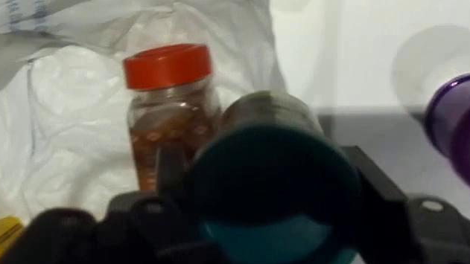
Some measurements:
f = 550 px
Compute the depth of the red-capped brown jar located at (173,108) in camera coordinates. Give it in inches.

10.3 in

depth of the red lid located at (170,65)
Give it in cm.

25.8 cm

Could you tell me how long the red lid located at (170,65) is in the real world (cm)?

4.3 cm

